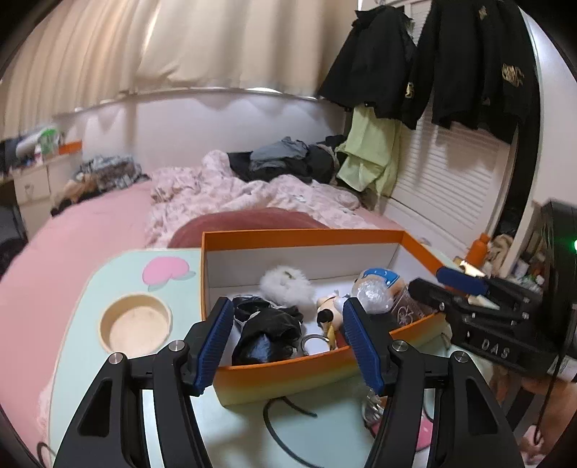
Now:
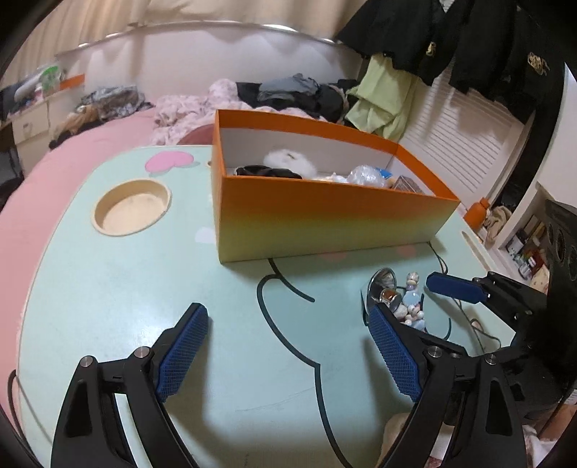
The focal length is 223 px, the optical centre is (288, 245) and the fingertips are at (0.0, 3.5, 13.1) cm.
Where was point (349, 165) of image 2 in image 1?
[352, 265]
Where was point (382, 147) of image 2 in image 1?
[385, 239]
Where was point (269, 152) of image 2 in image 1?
[266, 271]
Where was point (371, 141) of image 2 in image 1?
[373, 236]
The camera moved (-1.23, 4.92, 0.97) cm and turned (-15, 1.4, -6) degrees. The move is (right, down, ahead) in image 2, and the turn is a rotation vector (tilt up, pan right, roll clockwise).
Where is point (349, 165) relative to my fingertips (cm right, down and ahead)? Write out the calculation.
In image 1: (352, 265)
Lens distortion: too large to triangulate
Depth by eye: about 27.1 cm
Right of the camera: about 8.0 cm
Down from the camera: about -10.5 cm
From the fingertips = (right, down, depth) - fingertips = (8.0, -10.5, 27.1) - (0.0, 3.5, 13.1) = (8.0, -14.0, 14.0) cm
Between the fingers? no
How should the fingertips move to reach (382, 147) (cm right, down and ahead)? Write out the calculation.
In image 1: (385, 239)
Lens distortion: too large to triangulate
Depth by eye: about 25.8 cm
Right of the camera: about 12.5 cm
Down from the camera: about -13.2 cm
From the fingertips = (right, down, depth) - fingertips = (12.5, -13.2, 25.8) - (0.0, 3.5, 13.1) = (12.5, -16.7, 12.7) cm
Between the fingers? no
